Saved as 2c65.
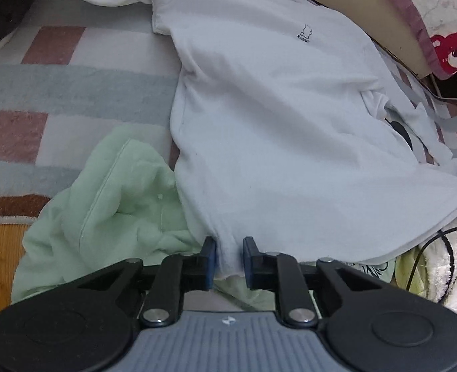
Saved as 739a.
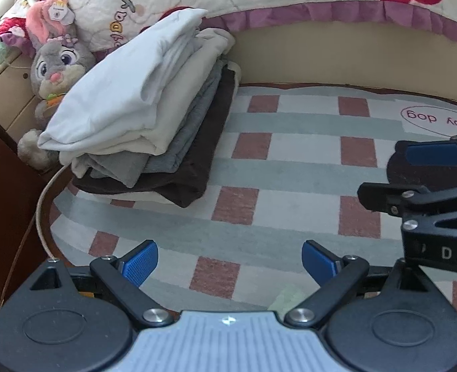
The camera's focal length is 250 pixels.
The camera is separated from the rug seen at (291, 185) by 41.5 centimetres.
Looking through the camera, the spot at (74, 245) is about 45.0 centimetres away.
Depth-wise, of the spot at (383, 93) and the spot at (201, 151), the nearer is the spot at (201, 151).
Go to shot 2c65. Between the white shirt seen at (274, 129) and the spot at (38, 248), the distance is 23.9 centimetres.
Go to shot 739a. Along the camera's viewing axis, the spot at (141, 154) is 33.0 centimetres out.
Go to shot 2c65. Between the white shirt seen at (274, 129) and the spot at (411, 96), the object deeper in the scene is the spot at (411, 96).
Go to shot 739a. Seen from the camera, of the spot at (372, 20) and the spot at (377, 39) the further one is the spot at (377, 39).
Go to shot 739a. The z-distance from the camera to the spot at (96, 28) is 50.8 centimetres.
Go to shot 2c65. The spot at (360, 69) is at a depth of 39.5 centimetres.
